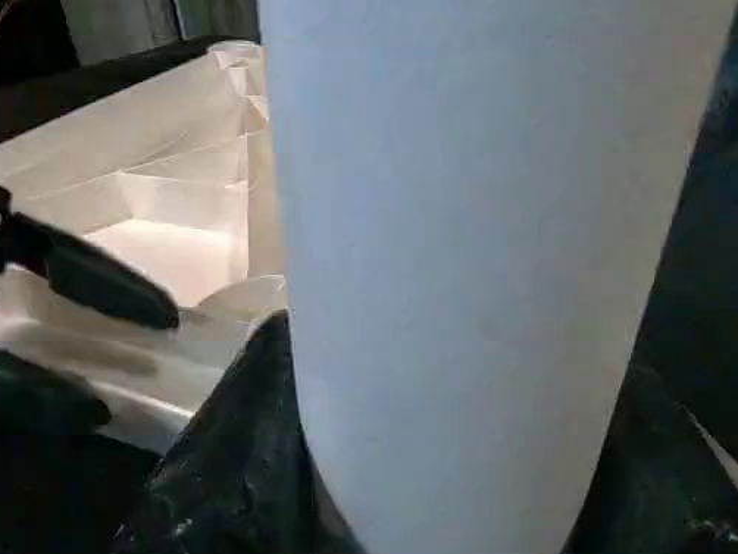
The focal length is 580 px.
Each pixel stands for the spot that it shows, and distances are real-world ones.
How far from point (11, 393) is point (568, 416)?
0.20 meters

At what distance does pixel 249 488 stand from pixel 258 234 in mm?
297

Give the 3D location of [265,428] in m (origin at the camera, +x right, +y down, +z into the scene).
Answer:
(-0.011, 0.017, 0.064)

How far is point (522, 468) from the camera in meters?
0.06

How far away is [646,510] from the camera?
61 millimetres

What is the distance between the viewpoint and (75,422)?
207 mm

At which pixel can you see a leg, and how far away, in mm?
[491, 235], 49 mm

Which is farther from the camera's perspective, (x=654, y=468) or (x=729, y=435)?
(x=729, y=435)

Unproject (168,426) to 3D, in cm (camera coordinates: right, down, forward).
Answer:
(-7.5, 5.7, 21.9)

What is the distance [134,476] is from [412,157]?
0.21 metres

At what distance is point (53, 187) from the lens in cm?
37.8

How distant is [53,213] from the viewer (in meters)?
0.35

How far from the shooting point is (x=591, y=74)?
4.4 cm

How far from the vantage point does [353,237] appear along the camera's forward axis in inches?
2.07

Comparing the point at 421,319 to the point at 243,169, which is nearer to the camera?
the point at 421,319

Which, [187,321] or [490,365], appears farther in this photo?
[187,321]

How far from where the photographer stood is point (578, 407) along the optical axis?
0.196 feet

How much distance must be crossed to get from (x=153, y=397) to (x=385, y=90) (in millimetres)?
206
